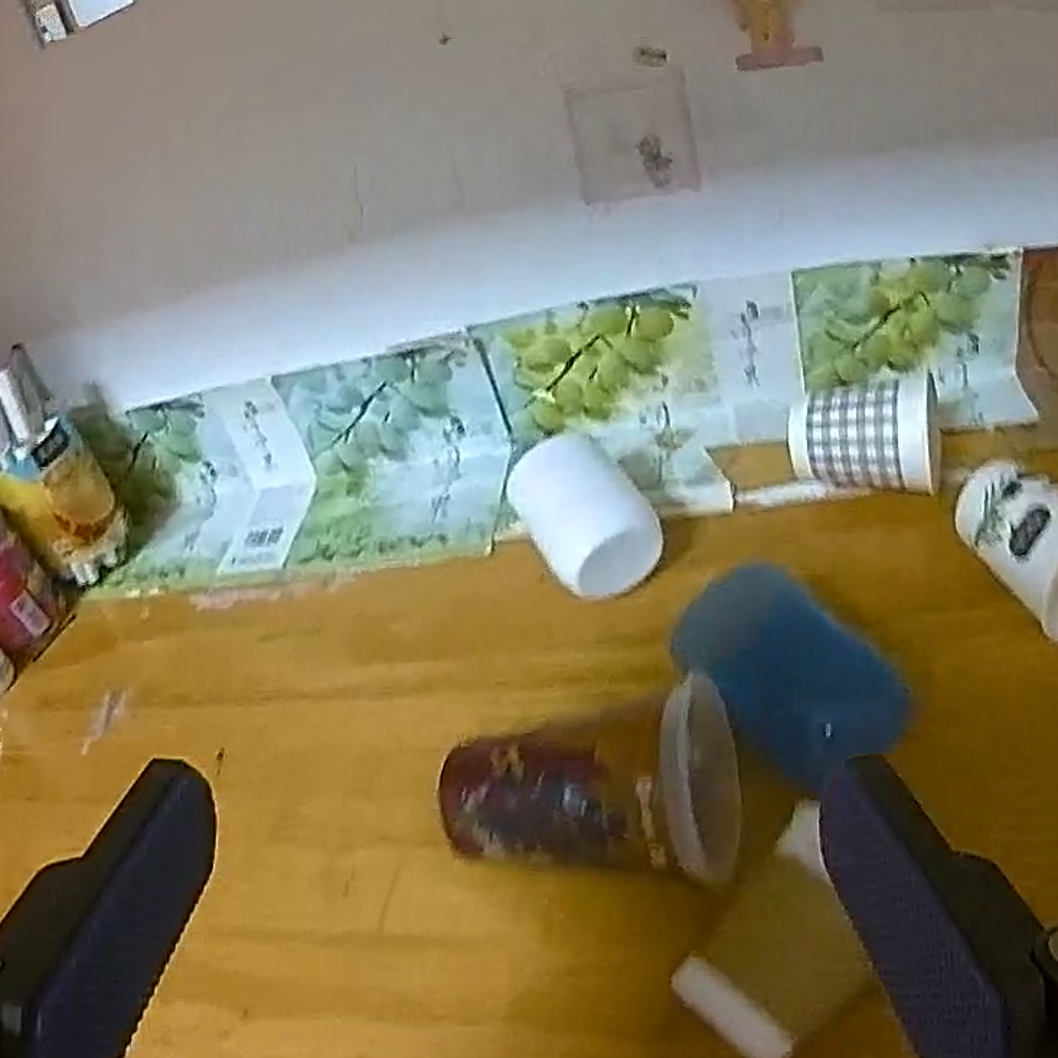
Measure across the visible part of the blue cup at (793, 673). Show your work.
Physical size ≈ 6.6 cm
Edges: (736, 731), (843, 624)
Size in the image = sqrt((843 - 736)^2 + (731 - 624)^2) = 151 px
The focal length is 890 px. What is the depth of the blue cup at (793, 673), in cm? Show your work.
Distance = focal length * physical size / size in the image = 890 * 6.6 / 151 = 38.9 cm
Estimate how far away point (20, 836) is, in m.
0.468
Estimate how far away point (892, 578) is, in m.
0.450
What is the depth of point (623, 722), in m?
0.338
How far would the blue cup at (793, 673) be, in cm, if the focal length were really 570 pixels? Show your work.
Distance = focal length * physical size / size in the image = 570 * 6.6 / 151 = 24.9 cm
